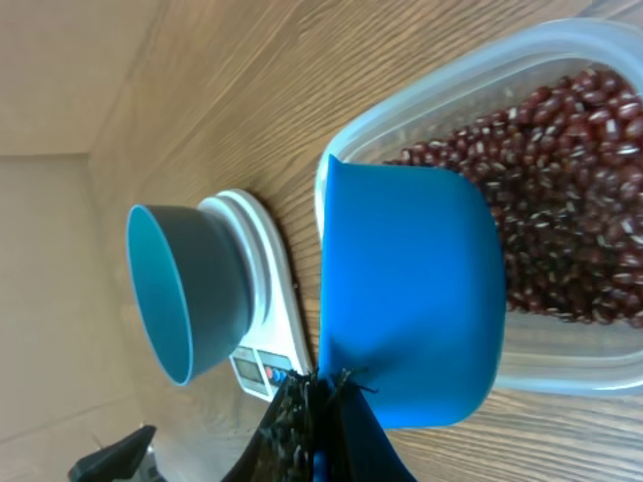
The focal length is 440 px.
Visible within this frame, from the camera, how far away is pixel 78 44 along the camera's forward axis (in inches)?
23.51

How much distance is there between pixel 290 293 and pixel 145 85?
43.9 centimetres

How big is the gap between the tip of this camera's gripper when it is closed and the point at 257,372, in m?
0.380

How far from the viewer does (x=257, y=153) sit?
0.411 metres

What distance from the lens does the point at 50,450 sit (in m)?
0.984

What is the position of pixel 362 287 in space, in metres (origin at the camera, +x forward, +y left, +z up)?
(0.107, -0.010, -0.011)

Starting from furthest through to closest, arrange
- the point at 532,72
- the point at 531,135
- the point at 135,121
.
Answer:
the point at 135,121 > the point at 531,135 > the point at 532,72

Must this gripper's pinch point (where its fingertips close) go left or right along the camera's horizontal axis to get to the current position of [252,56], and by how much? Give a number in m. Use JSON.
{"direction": "left", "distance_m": 0.063}

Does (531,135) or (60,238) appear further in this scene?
(60,238)

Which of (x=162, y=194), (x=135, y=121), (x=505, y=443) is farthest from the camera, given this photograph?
(x=135, y=121)

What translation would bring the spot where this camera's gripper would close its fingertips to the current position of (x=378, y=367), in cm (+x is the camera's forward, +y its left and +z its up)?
(0.9, -1.2, 0.4)

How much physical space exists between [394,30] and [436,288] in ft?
0.663

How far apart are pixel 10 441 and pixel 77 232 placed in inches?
18.87

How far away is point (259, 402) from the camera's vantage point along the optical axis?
50.9 centimetres

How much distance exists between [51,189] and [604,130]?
1189 millimetres

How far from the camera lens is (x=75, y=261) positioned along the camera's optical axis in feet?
3.536

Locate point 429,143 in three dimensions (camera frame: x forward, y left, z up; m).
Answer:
(0.198, -0.050, 0.045)

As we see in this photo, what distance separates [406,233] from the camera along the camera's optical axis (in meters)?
0.114

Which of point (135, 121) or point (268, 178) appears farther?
point (135, 121)

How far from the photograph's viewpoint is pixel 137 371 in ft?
3.448

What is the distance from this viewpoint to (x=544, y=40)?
0.122m

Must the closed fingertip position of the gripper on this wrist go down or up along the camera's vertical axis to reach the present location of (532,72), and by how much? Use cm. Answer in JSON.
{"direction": "up", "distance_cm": 9.0}

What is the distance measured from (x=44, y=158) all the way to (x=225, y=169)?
819mm

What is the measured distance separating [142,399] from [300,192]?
90.9 centimetres

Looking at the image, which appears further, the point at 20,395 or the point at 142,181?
the point at 20,395

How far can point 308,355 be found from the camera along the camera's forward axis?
0.396 m

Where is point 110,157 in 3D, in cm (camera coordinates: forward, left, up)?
(88.9, 42.8, 17.0)
